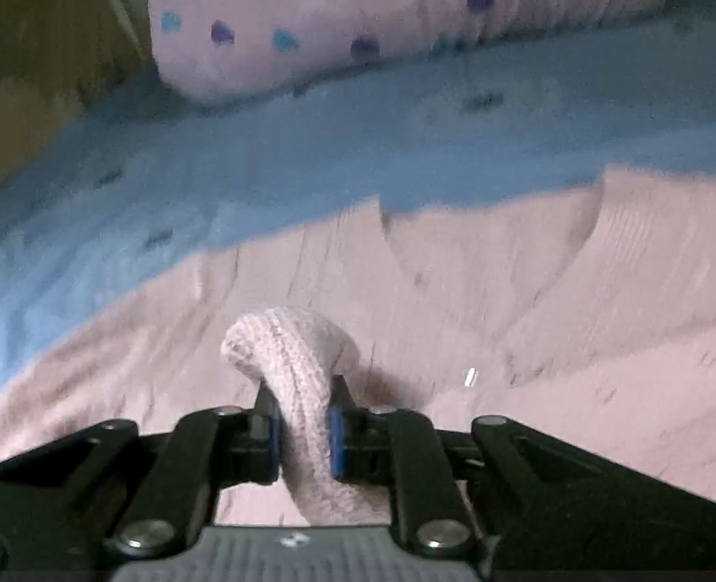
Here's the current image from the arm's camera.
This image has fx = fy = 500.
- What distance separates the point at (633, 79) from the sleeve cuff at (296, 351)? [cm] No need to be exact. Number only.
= 48
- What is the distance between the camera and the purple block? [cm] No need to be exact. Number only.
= No purple block visible
